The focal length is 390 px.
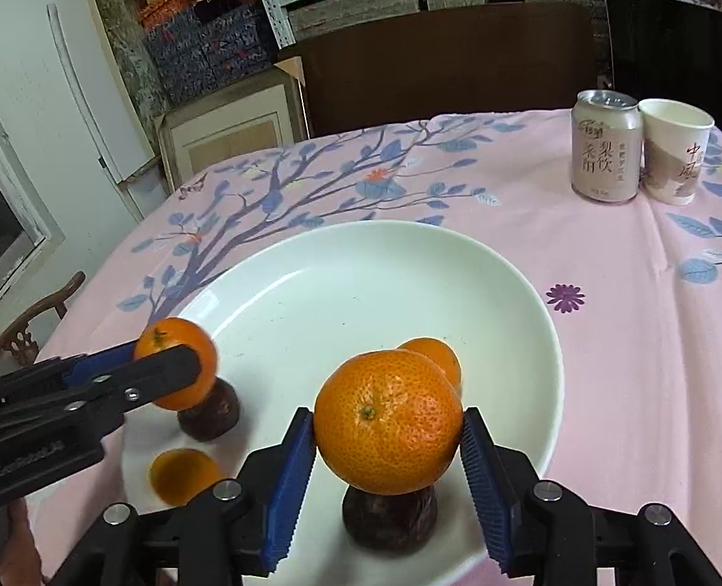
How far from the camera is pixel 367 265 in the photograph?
276 mm

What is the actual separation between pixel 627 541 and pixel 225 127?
136.6 cm

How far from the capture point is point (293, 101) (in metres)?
1.047

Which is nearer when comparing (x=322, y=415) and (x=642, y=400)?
(x=322, y=415)

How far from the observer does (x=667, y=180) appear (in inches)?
9.80

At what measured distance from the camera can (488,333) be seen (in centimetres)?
20.5

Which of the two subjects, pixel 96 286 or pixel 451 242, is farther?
pixel 96 286

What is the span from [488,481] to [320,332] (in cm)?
18.5

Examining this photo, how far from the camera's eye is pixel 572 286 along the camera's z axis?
0.230m

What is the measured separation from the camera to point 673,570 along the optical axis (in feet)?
0.130

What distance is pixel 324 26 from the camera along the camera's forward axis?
961 mm

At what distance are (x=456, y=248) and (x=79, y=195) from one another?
53.97 inches

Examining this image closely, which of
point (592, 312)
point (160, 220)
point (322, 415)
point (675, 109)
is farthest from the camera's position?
point (160, 220)

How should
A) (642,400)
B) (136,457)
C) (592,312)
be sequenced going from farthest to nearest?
(592,312)
(136,457)
(642,400)

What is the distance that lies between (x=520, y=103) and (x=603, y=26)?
0.335 m

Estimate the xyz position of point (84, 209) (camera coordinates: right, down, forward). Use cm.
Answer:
(-97.7, -31.2, 108.5)

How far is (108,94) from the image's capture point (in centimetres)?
106.6

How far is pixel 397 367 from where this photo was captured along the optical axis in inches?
4.60

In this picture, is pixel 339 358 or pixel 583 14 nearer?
pixel 339 358

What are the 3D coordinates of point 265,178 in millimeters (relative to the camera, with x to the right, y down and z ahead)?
(-131, -157, 502)

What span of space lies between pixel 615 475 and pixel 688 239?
0.207 meters

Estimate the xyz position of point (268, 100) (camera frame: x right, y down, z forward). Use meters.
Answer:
(-0.291, -0.596, 1.068)

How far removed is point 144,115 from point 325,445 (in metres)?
1.602
